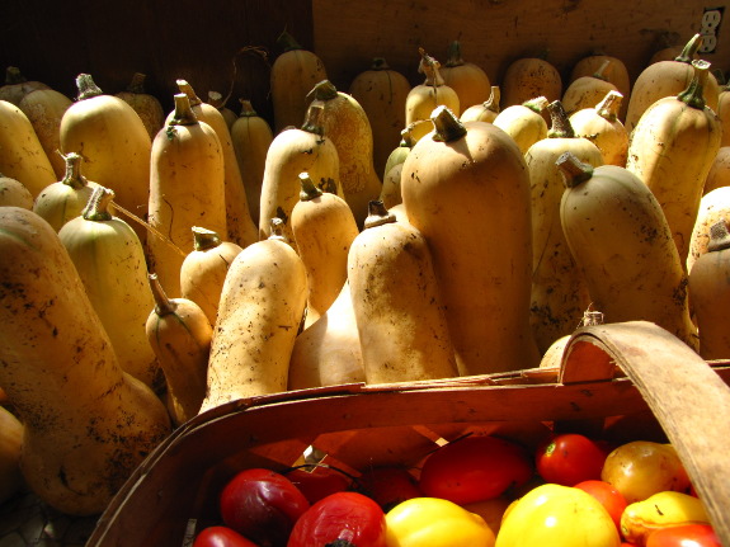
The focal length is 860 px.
Does the red tomato at 475,470 lie beyond 50 centimetres of the camera? Yes or no?
yes
Pick the nearer of the spot at pixel 428,442 and the spot at pixel 206,4.
the spot at pixel 428,442
Estimate the real-world distance between the squash stem at 696,86 and the red tomato at 475,470.
47.4 centimetres
What's the range from the camera to the squash stem at 696,86?
86.2 centimetres
What distance separates the spot at pixel 206,4 from the butternut squash at 475,237?
59.5 centimetres
Distance from the spot at pixel 351,347 to the spot at pixel 637,274?
26.6 centimetres
How far off is the butternut squash at 475,237 from whoever took this picture?
76.2 centimetres
